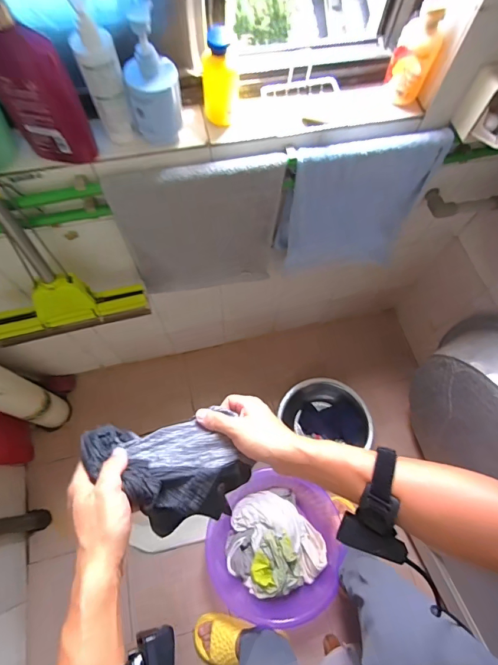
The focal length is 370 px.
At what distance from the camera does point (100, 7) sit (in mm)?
525

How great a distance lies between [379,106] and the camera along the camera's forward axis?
2.197ft

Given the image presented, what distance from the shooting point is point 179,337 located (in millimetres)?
1299

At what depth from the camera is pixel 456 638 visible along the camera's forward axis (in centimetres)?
53.9

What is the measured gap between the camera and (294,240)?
0.876 m

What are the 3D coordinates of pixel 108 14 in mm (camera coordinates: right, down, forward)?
(-203, -459, 532)

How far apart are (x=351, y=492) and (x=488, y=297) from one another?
0.917 meters

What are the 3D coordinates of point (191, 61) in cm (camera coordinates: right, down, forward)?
(-9.0, -42.5, 57.7)

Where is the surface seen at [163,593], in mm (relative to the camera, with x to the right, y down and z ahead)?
(-284, 862, 1219)

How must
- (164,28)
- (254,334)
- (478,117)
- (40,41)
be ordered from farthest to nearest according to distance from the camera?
(254,334)
(478,117)
(164,28)
(40,41)

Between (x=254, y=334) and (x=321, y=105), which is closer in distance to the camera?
(x=321, y=105)

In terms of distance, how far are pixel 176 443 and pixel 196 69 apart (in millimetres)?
569

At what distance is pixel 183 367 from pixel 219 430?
1045 mm

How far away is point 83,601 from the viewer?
308 millimetres

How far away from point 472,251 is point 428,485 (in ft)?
3.050

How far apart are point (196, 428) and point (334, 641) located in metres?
1.080

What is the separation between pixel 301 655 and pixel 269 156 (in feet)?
4.481

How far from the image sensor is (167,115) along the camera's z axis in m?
0.578

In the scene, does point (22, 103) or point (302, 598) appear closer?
point (22, 103)

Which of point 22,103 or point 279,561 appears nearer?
point 22,103

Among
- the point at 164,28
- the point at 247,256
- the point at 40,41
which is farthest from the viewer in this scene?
the point at 247,256

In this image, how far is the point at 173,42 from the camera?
1.863 feet

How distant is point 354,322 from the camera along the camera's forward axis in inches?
59.53
